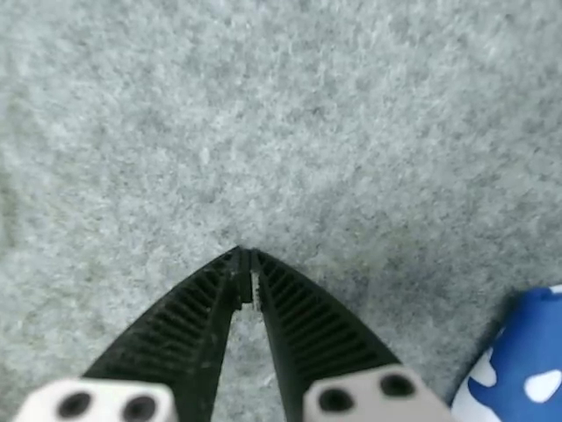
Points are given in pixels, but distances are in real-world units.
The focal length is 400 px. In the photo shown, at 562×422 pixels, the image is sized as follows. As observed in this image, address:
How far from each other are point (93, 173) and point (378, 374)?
0.287 ft

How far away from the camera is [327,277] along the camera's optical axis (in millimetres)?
122

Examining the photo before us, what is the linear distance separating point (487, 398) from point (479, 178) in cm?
6.3

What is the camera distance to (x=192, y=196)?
113 mm

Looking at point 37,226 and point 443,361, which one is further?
point 443,361

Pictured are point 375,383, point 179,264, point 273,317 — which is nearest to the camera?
point 375,383

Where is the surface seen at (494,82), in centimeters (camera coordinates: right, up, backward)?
(5.6, 3.2, -10.3)

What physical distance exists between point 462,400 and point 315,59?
112 mm

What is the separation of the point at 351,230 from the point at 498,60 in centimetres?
5.8

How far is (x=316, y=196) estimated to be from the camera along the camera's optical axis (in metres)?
0.11

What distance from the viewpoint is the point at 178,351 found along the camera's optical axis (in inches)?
3.42

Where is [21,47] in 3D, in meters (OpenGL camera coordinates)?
(-0.063, 0.039, -0.098)

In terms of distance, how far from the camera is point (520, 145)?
4.30 inches

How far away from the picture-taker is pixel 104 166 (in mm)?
109

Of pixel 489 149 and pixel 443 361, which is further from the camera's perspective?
pixel 443 361

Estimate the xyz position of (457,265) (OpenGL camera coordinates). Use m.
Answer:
(0.055, -0.019, -0.122)

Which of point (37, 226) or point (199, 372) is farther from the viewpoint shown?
point (37, 226)

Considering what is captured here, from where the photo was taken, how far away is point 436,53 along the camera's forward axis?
0.329ft

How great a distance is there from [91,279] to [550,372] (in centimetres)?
13.1

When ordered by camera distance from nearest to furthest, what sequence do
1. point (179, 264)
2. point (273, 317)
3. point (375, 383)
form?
point (375, 383)
point (273, 317)
point (179, 264)

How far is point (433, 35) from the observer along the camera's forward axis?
3.90 inches

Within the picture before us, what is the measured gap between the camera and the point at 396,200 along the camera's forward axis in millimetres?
114

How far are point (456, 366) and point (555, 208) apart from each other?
60mm
